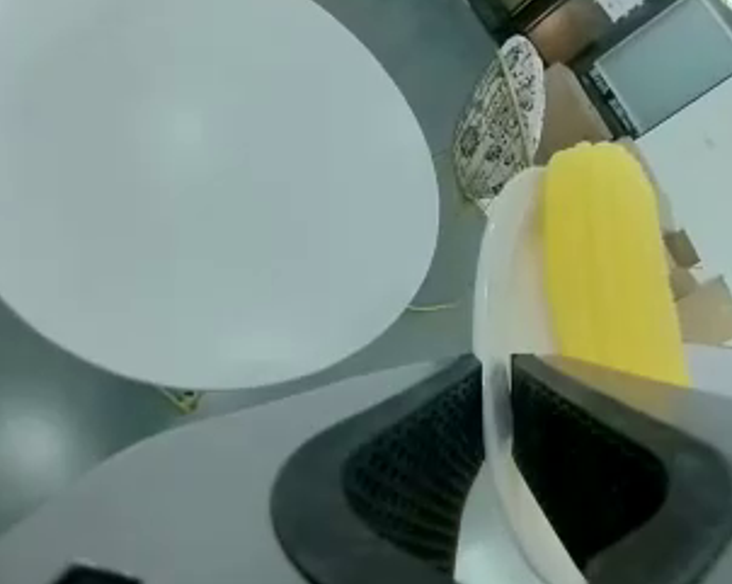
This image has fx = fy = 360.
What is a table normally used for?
A table is normally used as a flat surface on which to place objects, eat or work.
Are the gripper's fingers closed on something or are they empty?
The gripper's fingers are closed on the rim of a pale dish.
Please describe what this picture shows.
A gripper with black fingers holds a pale dish carrying a yellow, corn-like item, with a round white surface beside it and assorted items in the background.
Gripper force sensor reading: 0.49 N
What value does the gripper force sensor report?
0.49 N
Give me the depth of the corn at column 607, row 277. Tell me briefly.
Estimated at 115 millimetres.
